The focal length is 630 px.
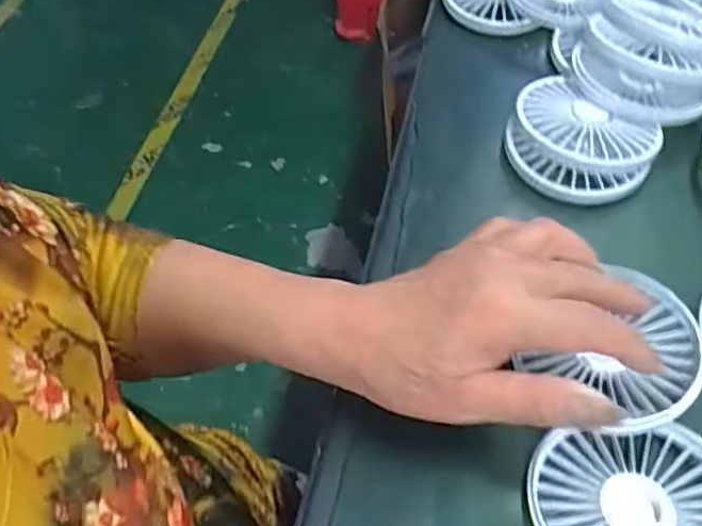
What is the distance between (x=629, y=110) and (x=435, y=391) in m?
0.23

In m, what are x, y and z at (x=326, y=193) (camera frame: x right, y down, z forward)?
(-0.051, -0.146, 1.296)

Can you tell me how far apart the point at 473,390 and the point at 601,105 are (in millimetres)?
221

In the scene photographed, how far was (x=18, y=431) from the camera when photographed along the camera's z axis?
18.9cm

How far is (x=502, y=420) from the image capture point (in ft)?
0.87

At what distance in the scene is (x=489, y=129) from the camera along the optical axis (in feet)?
1.37

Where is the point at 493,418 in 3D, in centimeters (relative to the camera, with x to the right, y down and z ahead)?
(5.9, 6.3, 26.7)

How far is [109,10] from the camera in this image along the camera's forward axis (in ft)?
4.99

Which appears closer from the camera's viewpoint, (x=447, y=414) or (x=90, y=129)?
(x=447, y=414)

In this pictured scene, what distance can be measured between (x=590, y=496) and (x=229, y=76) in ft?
4.51

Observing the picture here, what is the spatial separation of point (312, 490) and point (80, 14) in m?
1.55

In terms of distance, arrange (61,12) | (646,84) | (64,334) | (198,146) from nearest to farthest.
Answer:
(64,334) < (646,84) < (198,146) < (61,12)

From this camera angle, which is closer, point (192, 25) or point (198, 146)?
point (198, 146)

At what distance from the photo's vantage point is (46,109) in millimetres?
1577

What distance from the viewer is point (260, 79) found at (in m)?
1.49

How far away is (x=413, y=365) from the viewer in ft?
0.88

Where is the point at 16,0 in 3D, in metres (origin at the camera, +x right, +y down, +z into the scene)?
(-0.822, -0.645, 1.498)

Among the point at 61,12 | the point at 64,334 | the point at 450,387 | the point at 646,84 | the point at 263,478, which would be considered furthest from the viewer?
the point at 61,12

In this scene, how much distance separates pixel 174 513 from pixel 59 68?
1564mm

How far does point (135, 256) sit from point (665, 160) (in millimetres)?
324

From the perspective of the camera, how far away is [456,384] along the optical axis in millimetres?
264

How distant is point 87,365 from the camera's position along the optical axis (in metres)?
0.23
